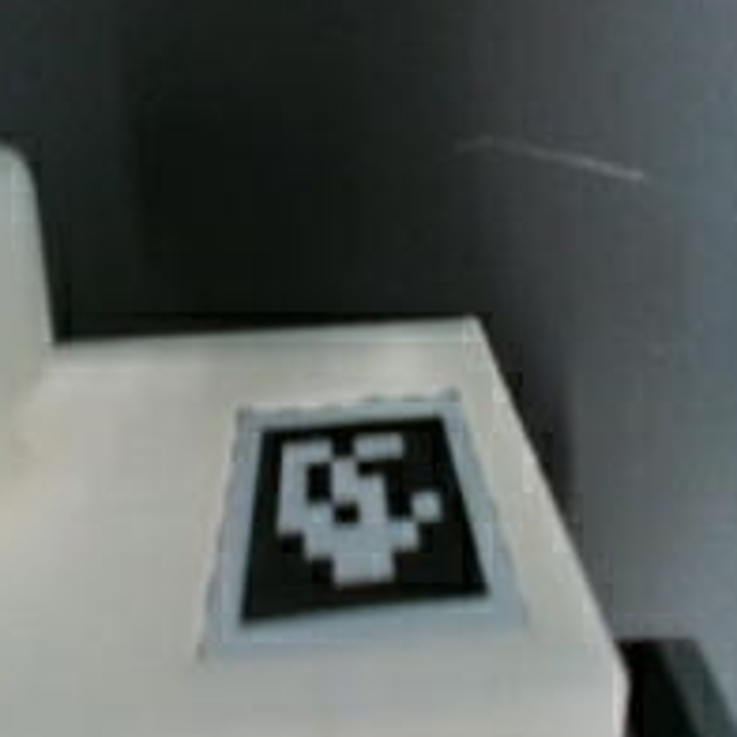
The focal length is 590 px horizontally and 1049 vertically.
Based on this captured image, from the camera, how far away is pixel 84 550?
64 mm

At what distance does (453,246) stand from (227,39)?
0.130 ft

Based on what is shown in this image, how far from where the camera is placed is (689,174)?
0.321 ft

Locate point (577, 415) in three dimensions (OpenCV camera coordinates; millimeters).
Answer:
(37, 5, 105)

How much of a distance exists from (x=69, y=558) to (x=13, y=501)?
0.011 m

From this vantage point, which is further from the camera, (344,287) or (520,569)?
(344,287)

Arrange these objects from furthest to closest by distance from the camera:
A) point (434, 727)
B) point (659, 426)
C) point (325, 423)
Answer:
point (659, 426) > point (325, 423) > point (434, 727)

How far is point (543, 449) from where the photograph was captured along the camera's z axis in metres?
0.106

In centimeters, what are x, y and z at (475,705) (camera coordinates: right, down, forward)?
(1.0, 1.7, 5.3)

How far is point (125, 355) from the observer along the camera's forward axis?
9.2 cm

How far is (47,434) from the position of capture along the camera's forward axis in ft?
0.256

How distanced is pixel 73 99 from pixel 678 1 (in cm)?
9.3

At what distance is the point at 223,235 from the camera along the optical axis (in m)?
0.095

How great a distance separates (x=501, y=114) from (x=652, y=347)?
0.036 metres

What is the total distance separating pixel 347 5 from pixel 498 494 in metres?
0.047

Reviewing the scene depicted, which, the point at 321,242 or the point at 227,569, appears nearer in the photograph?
the point at 227,569

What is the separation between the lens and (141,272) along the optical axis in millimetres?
96

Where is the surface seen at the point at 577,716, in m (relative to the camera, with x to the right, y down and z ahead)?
(0.019, 0.018, 0.054)

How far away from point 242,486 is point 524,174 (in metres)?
0.054

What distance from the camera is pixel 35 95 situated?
0.089 meters

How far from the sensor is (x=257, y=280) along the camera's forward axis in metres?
0.097

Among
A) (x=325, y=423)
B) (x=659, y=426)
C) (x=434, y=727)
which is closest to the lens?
(x=434, y=727)
